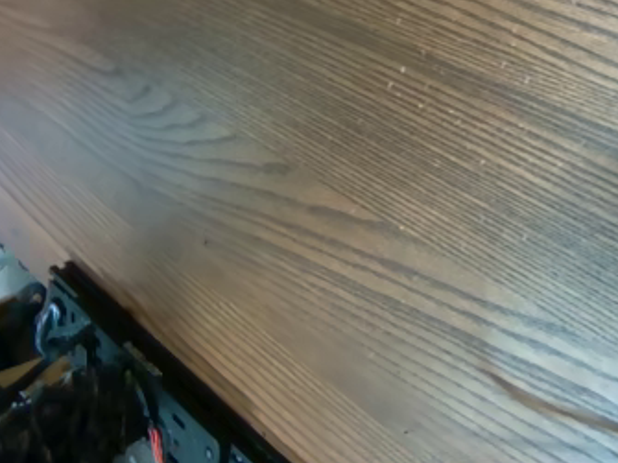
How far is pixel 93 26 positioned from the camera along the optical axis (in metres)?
0.465

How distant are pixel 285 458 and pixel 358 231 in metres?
0.191

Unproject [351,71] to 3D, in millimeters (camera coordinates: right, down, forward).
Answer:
(22, -83, 305)

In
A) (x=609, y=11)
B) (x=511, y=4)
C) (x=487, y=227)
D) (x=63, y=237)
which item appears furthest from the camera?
(x=63, y=237)

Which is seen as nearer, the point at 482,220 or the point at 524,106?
the point at 524,106

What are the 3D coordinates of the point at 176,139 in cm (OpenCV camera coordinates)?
(-8.9, -6.4, 42.8)

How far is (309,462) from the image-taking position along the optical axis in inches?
16.34

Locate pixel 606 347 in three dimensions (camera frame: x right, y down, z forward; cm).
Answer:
(12.8, 5.1, 24.6)

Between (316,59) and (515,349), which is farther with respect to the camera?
(316,59)

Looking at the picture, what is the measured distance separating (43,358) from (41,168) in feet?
0.553

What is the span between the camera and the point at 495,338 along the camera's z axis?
0.285 m

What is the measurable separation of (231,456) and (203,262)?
136mm

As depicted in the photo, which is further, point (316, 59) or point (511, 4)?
point (316, 59)

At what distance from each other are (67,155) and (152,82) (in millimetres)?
153

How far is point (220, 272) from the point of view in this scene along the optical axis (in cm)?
43.0

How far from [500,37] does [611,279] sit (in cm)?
11.3

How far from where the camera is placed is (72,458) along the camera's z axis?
9.1 centimetres

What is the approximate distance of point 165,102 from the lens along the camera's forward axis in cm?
42.6

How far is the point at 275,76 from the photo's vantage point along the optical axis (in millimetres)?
345

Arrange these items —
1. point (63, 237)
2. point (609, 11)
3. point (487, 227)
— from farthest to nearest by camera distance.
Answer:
point (63, 237), point (487, 227), point (609, 11)

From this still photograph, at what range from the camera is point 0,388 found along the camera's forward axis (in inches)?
16.76

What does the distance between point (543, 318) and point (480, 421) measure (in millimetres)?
73

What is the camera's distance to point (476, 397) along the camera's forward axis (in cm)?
30.2
